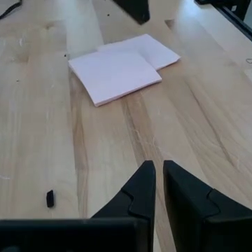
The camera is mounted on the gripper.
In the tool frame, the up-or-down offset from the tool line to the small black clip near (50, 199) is 0.05 metres down.
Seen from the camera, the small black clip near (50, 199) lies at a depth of 0.16 metres.
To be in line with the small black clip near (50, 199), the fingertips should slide 0.07 metres to the left.
